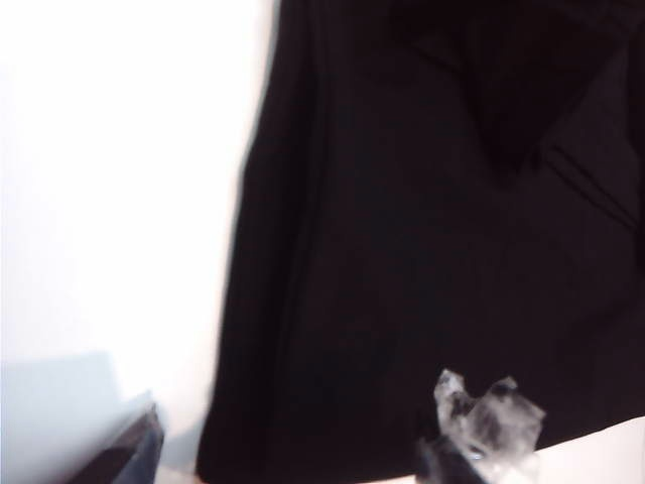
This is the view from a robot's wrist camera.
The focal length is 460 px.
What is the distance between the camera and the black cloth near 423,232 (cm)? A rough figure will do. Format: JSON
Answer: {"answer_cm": 17}
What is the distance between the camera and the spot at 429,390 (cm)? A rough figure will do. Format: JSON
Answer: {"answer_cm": 17}
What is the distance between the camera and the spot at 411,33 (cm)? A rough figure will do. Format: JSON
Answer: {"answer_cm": 16}
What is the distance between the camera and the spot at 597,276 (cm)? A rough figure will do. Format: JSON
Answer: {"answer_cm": 29}
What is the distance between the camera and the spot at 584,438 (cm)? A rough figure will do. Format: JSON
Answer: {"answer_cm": 29}
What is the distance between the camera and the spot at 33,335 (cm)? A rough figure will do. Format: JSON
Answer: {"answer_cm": 9}
